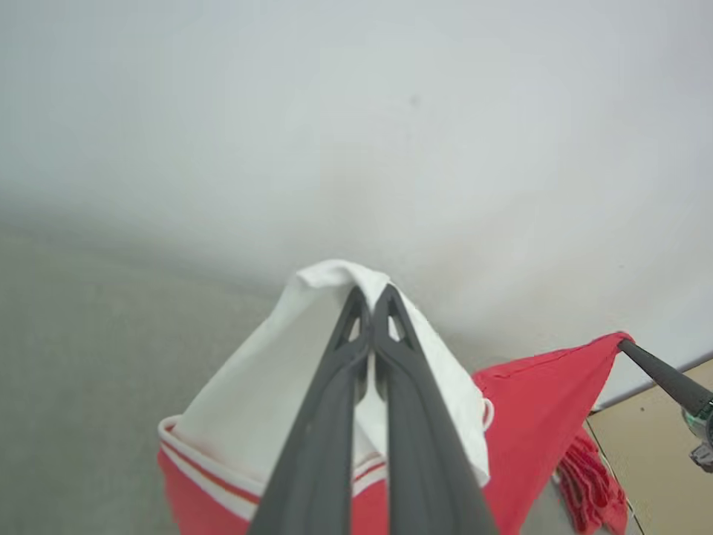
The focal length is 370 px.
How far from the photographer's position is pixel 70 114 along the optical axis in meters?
0.331

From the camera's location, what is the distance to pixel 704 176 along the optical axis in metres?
0.471

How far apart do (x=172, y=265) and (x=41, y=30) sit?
0.904 ft

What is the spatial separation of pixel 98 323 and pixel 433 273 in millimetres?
414

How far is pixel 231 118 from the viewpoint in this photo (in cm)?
35.1

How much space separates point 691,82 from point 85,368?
0.646 metres

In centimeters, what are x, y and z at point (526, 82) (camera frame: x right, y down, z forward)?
(17.3, -19.0, 35.7)

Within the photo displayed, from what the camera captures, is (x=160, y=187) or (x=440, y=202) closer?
(x=160, y=187)

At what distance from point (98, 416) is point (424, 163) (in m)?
0.373

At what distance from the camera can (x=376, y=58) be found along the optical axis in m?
0.326

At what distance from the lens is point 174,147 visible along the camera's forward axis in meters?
0.366

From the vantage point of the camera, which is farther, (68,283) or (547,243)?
(547,243)

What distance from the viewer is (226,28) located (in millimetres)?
296

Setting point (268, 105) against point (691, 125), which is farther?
point (691, 125)

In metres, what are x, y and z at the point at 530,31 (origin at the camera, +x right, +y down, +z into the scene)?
(0.164, -0.222, 0.323)

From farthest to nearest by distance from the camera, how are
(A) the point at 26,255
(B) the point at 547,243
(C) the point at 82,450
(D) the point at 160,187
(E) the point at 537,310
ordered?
1. (E) the point at 537,310
2. (B) the point at 547,243
3. (D) the point at 160,187
4. (A) the point at 26,255
5. (C) the point at 82,450

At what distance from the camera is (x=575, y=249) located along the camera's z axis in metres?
0.546

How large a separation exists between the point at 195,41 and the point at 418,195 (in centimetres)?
27.6

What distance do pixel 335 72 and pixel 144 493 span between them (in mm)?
361

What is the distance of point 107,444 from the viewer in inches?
9.48

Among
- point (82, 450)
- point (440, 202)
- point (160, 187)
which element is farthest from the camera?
point (440, 202)

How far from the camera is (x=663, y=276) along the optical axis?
24.69 inches

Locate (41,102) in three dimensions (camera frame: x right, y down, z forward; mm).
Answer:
(-288, -150, 321)
